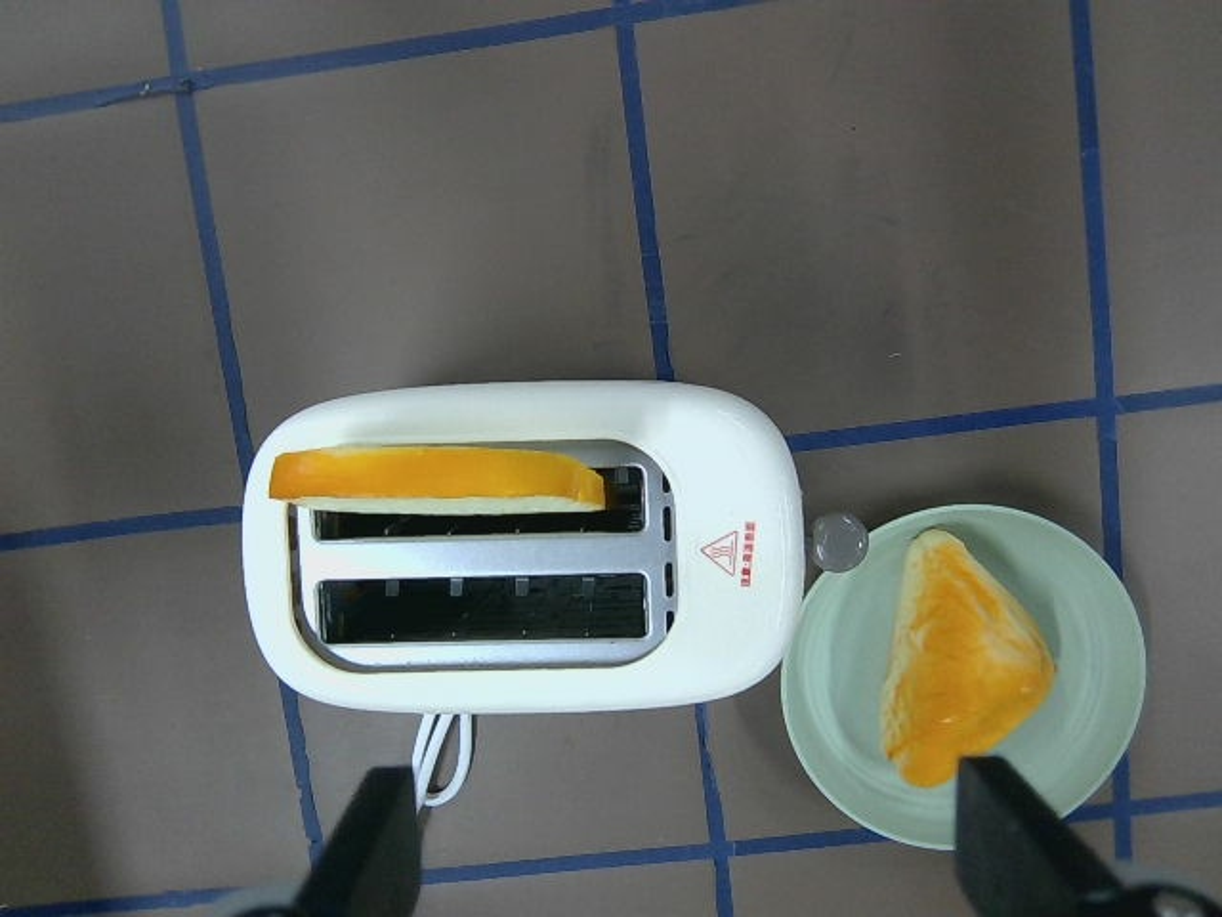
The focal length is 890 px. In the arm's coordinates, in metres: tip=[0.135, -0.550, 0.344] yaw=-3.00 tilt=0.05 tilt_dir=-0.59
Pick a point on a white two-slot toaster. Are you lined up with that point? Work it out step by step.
White two-slot toaster: at (659, 600)
Spot straight below the gripper: (666, 570)
Error right in the picture: about -0.004 m
Error up in the picture: about -0.012 m
Picture right, in the arm's axes = (cos(yaw), sin(yaw)) = (cos(-3.00), sin(-3.00)) = (-0.990, -0.141)
Picture up, in the arm's axes = (-sin(yaw), cos(yaw)) = (0.141, -0.990)
Move = error right * picture right + error up * picture up = -0.004 * (-0.990, -0.141) + (-0.012) * (0.141, -0.990) = (0.002, 0.012) m
New position = tip + move = (0.135, -0.550) + (0.002, 0.012) = (0.137, -0.538) m
Length of the move = sqrt(0.002^2 + 0.012^2) = 0.012 m
Lined up (within 0.02 m)? 0.012 < 0.02, so yes
